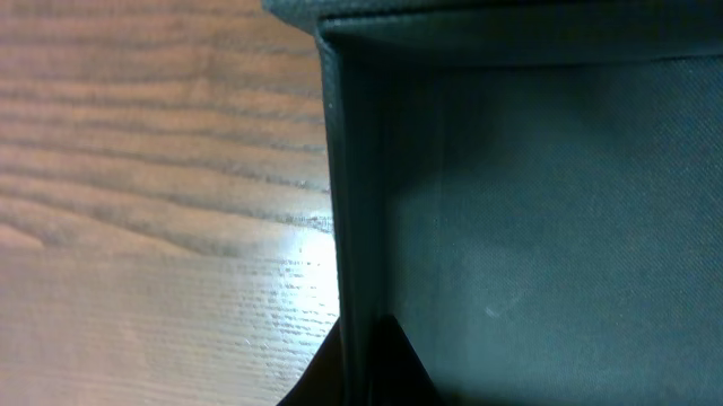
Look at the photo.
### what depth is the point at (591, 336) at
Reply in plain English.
It's 13.3 cm away.

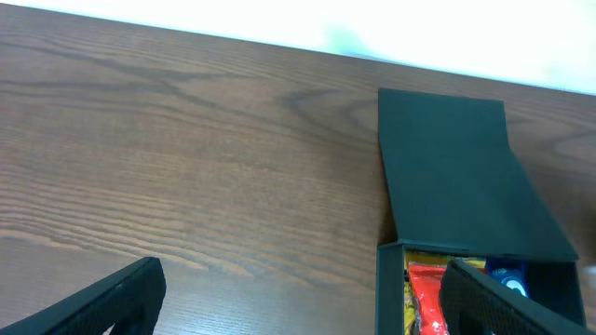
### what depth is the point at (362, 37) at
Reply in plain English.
It's 46.8 cm away.

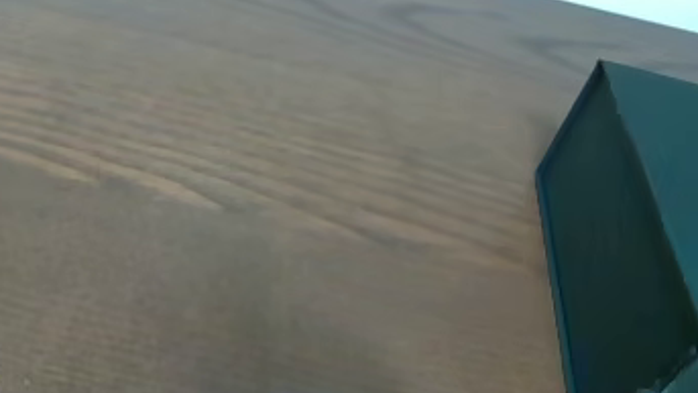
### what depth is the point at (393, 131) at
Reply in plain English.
It's 40.5 cm away.

